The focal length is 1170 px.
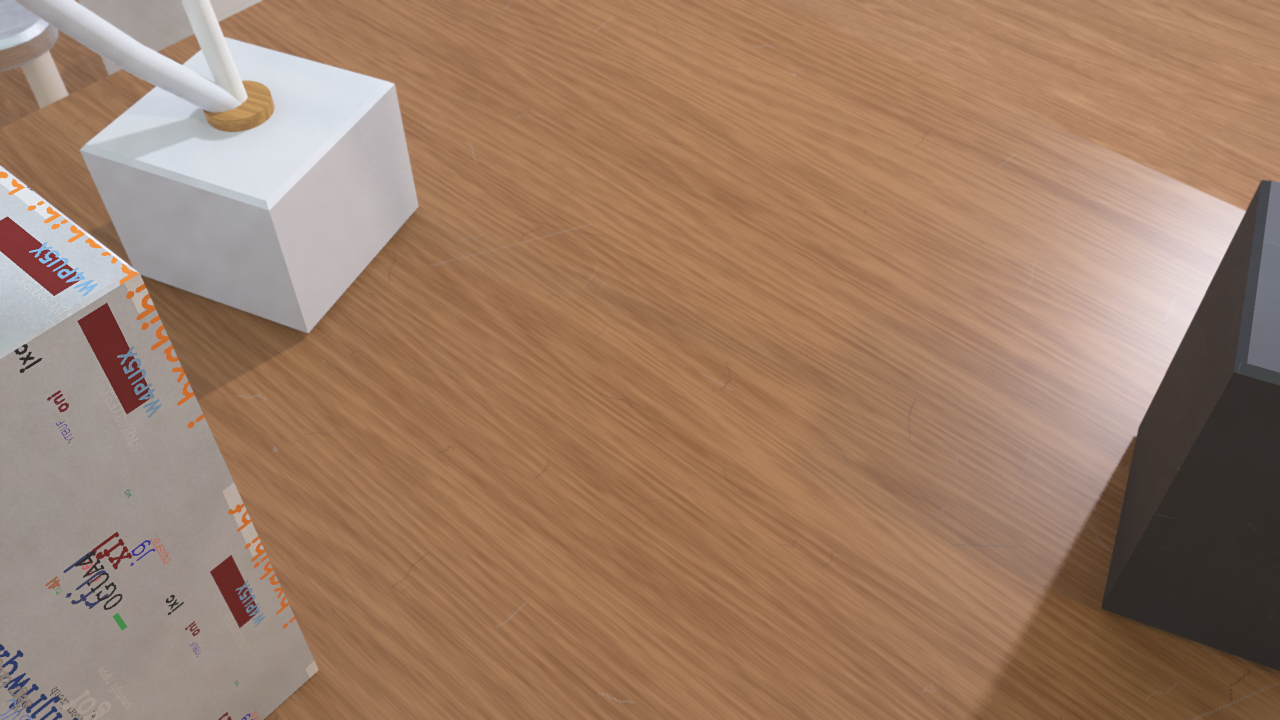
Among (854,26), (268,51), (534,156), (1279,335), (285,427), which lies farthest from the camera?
(854,26)

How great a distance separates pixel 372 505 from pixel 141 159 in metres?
0.15

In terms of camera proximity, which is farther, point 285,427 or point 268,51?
point 268,51

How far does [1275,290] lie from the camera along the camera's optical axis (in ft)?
0.95

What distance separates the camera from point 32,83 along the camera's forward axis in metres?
1.10

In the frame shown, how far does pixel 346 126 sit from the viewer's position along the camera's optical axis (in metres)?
0.42

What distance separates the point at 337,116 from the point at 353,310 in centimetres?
7.3

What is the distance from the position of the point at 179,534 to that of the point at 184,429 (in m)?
0.03

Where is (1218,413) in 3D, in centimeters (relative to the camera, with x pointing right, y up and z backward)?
(14.1, -1.3, -28.4)

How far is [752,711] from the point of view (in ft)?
1.10

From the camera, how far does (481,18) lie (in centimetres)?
57.9

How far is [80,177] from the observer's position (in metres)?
0.50

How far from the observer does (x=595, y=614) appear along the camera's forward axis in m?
0.36

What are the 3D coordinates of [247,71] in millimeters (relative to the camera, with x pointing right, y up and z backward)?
(-148, 109, -439)

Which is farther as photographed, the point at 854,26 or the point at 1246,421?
the point at 854,26

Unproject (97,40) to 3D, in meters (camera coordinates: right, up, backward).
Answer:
(-0.175, 0.103, -0.377)

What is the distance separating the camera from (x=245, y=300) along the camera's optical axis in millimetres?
436

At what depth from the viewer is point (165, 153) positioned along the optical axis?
0.41 m

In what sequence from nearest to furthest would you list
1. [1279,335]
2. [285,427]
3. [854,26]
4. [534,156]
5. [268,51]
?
[1279,335], [285,427], [268,51], [534,156], [854,26]

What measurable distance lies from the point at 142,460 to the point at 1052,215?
36.6 centimetres

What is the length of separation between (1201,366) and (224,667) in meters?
0.27

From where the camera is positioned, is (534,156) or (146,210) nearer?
(146,210)

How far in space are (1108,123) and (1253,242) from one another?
1.53 meters
